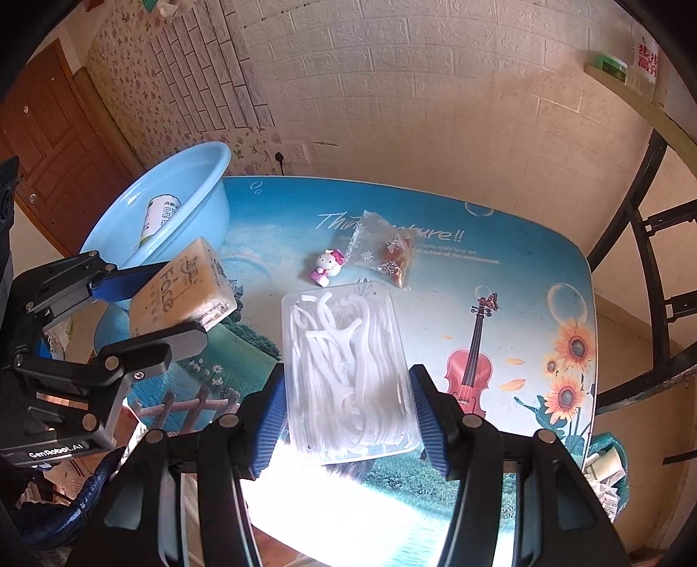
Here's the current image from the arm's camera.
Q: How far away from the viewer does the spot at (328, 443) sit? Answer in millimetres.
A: About 99 millimetres.
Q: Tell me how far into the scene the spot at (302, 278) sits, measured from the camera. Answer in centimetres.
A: That's 24.8 centimetres.
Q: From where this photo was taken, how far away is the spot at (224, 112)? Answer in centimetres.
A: Somewhere near 78.7 centimetres.
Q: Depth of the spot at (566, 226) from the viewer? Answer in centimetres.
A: Its depth is about 54.7 centimetres.
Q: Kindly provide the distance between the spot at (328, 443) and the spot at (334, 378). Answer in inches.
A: About 1.1 inches apart.
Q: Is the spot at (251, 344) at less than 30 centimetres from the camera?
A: Yes
